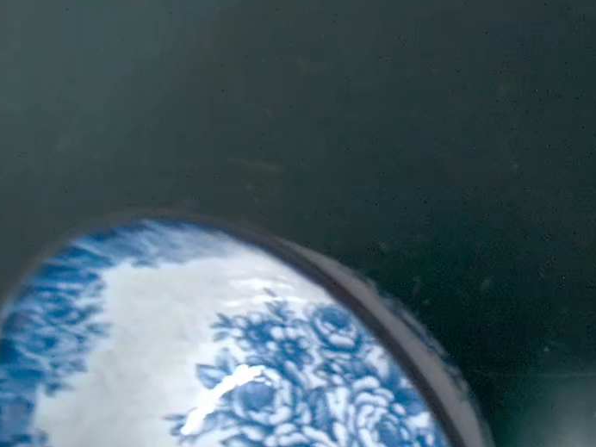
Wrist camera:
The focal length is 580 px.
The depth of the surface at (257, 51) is 16.3cm.
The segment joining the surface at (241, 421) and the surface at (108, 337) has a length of 3.2cm.
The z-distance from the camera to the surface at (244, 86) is 16.7cm.
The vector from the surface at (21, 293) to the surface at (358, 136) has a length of 7.8cm.
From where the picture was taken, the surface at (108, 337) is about 13.4cm away.
